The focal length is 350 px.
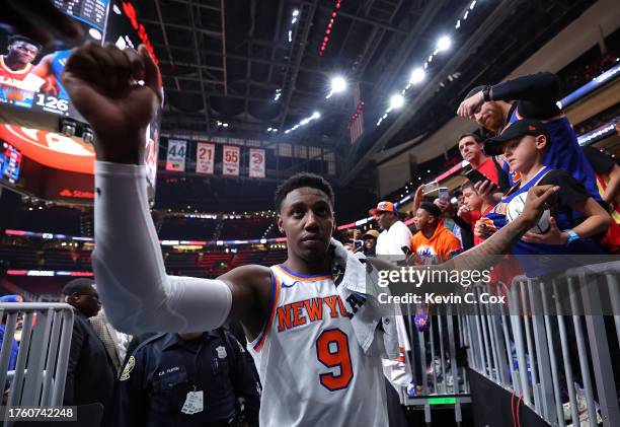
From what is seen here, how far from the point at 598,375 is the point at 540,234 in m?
0.69

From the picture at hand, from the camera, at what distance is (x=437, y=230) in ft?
13.8

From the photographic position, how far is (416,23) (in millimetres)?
10562

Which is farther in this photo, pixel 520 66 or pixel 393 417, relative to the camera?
pixel 520 66

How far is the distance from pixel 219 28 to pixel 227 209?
53.7 ft

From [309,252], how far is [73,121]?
20.0 ft

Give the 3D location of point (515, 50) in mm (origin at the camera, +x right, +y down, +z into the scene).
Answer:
(6814, -5418, 11516)

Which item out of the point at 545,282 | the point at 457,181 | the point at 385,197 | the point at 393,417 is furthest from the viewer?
the point at 385,197

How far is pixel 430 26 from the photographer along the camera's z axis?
10734 millimetres

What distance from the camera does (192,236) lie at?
30.5 meters

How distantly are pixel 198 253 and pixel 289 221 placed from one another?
30.5m

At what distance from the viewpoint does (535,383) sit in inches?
90.2

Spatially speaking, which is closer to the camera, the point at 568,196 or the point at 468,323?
the point at 568,196

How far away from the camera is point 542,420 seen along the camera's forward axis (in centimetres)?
215

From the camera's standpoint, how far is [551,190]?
1.44 metres

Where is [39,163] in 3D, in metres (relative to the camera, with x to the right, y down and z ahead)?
(-6.91, -1.27, 8.84)

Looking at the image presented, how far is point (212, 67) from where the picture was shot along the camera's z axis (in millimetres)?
14656

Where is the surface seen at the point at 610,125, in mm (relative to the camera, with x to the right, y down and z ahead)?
(6001, -1761, 6926)

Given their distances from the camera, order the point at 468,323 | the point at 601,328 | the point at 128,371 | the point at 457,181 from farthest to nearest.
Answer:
the point at 457,181
the point at 468,323
the point at 128,371
the point at 601,328

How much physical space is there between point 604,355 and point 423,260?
1026 millimetres

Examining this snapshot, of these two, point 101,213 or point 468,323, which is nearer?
point 101,213

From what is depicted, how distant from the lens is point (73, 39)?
77 cm

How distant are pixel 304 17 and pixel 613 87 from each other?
9.03 meters
